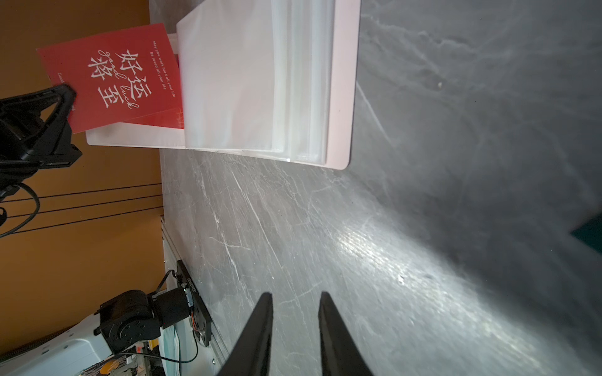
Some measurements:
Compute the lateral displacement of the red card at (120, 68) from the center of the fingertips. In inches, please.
Centering the tool tip on the red card at (120, 68) calls for a sideways translation of 8.6in to the left.
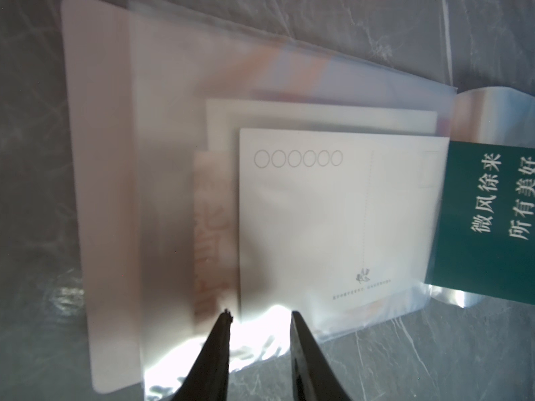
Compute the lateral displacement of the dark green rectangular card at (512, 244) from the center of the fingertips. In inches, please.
Centering the tool tip on the dark green rectangular card at (512, 244) calls for a sideways translation of 5.9in to the right.
